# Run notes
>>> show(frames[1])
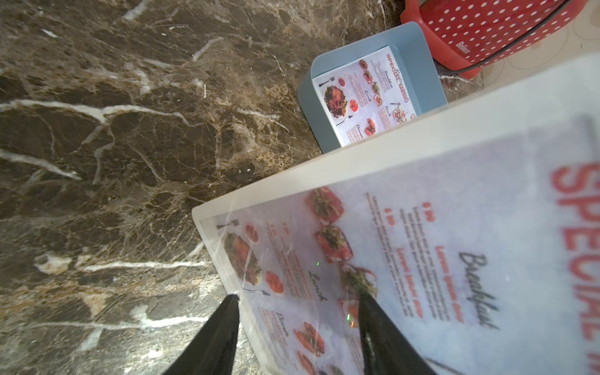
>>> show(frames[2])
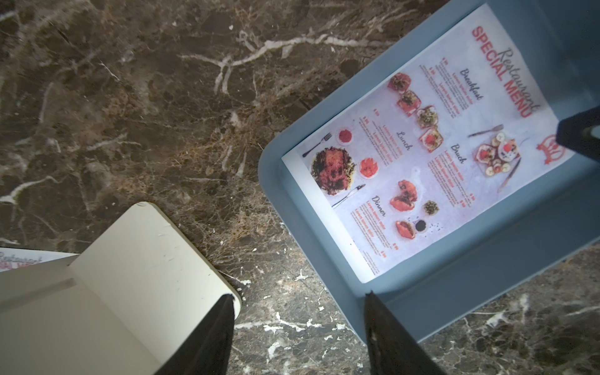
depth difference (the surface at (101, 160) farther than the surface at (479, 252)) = 3.0 cm
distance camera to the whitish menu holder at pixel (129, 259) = 20.3 cm
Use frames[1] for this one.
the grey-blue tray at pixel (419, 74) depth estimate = 37.0 cm
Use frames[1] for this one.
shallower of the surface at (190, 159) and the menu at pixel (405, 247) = the menu at pixel (405, 247)
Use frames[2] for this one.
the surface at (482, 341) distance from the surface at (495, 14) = 27.4 cm
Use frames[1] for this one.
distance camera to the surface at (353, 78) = 30.4 cm
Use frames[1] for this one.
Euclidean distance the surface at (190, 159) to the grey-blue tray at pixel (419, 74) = 39.5 cm
